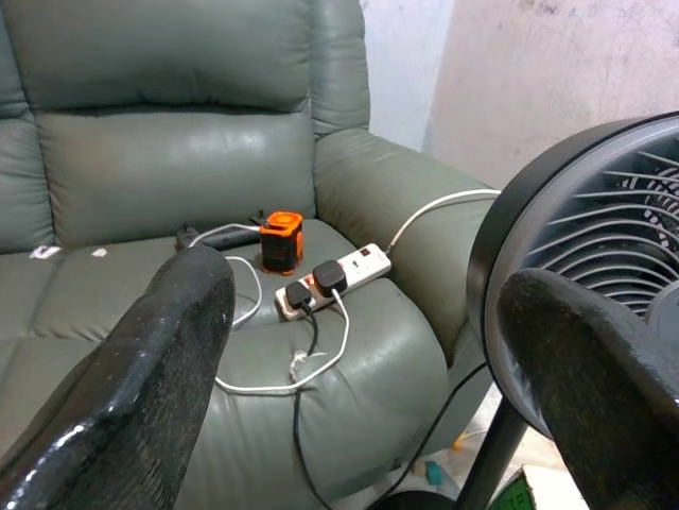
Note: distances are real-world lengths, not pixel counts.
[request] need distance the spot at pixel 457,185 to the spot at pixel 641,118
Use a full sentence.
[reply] Measured in 3D, the distance from the spot at pixel 457,185 to the spot at pixel 641,118 is 20.1 in.
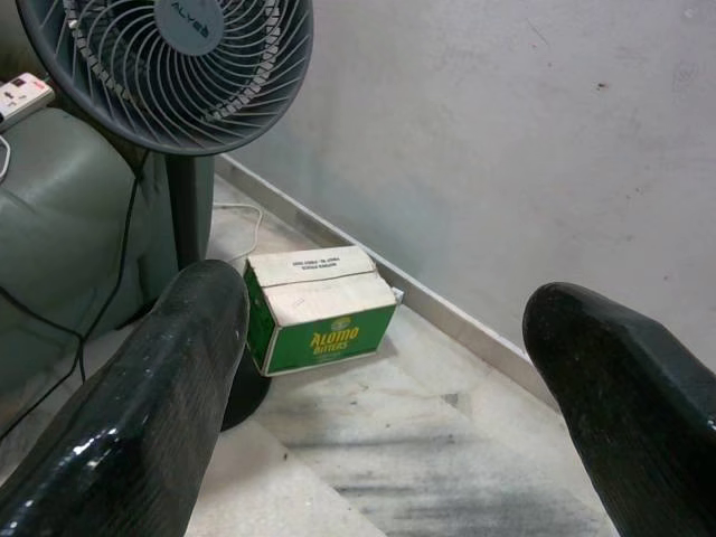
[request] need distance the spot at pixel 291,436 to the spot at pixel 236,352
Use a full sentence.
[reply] Measured in 3D, the distance from the spot at pixel 291,436 to the spot at pixel 236,352 is 32.7 in.
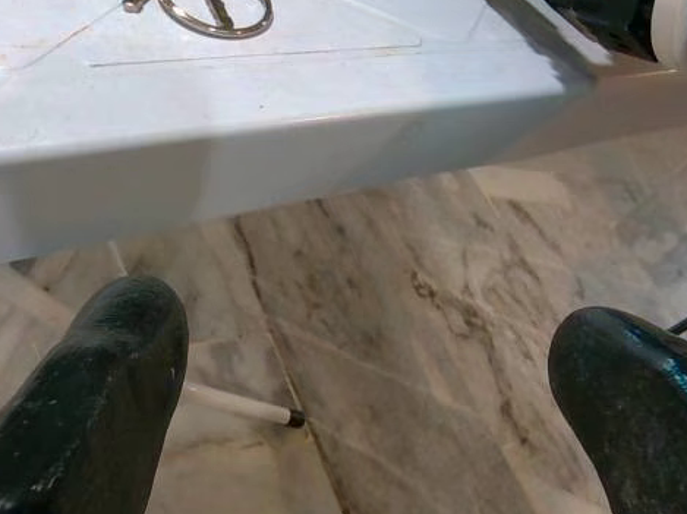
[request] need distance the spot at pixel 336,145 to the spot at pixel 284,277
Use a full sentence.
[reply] Measured in 3D, the distance from the spot at pixel 336,145 to the spot at pixel 284,277 is 32.9 in.
